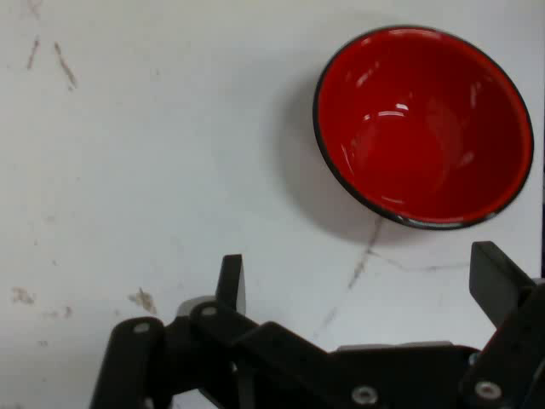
Prompt: what is distance of the spot at (458, 328) to the camera
Options: 23.1 cm | 60.6 cm | 37.4 cm
Response: 37.4 cm

Prompt: How far does the camera sit from the spot at (179, 96)?
Options: 88.7 cm | 41.4 cm
Response: 41.4 cm

Prompt: Based on this photo, what's the distance between the red bowl near (425, 127) and the spot at (179, 96)?
Options: 19.8 cm | 36.6 cm
Response: 19.8 cm

